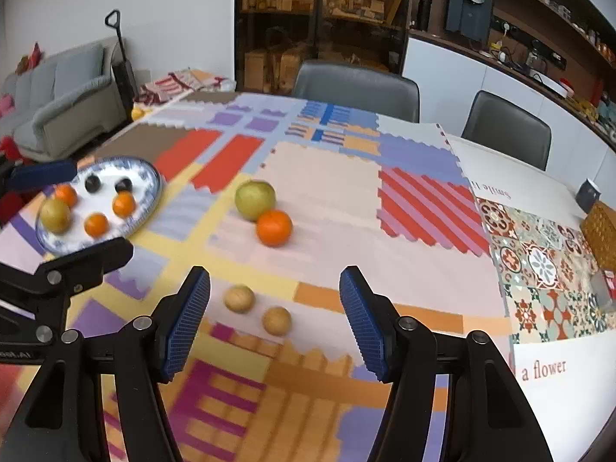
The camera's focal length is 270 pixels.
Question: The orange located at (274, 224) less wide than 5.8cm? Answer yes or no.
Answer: yes

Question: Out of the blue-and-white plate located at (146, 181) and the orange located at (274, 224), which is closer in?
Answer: the orange

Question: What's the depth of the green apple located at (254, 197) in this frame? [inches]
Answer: 12.1in

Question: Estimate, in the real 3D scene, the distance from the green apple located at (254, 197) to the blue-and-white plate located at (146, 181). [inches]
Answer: 7.2in

